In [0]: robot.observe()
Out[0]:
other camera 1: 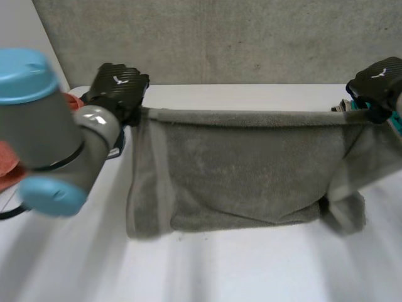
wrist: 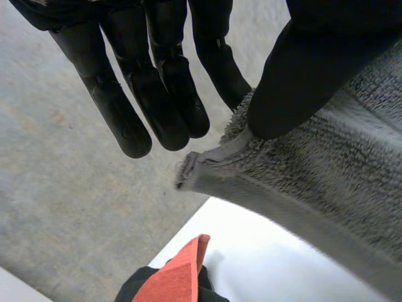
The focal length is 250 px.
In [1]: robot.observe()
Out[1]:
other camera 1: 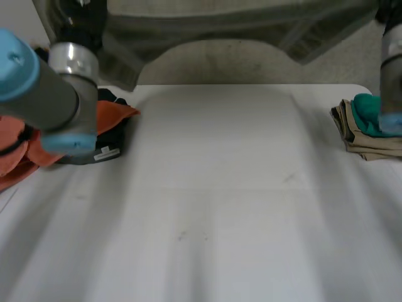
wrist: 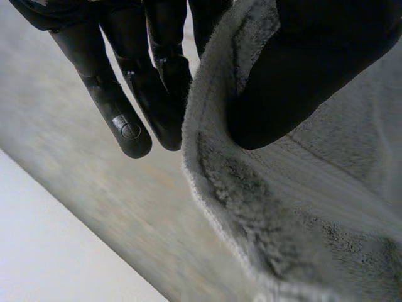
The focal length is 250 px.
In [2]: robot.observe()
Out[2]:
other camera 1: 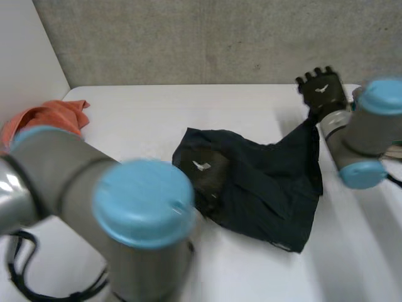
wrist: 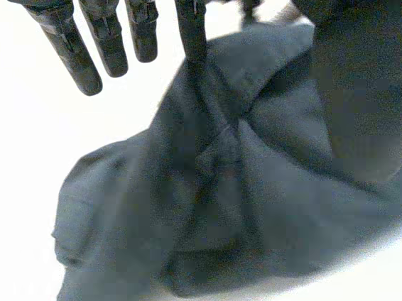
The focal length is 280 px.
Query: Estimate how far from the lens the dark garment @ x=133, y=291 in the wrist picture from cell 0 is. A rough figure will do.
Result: 39 cm
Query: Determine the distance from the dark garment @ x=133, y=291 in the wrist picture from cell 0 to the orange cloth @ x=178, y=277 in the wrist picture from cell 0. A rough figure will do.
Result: 9 cm
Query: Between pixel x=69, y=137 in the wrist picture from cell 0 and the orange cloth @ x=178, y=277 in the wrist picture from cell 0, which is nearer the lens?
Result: the orange cloth @ x=178, y=277 in the wrist picture from cell 0
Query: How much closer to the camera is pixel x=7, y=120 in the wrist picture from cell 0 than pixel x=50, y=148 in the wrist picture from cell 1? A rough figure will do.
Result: 18 cm
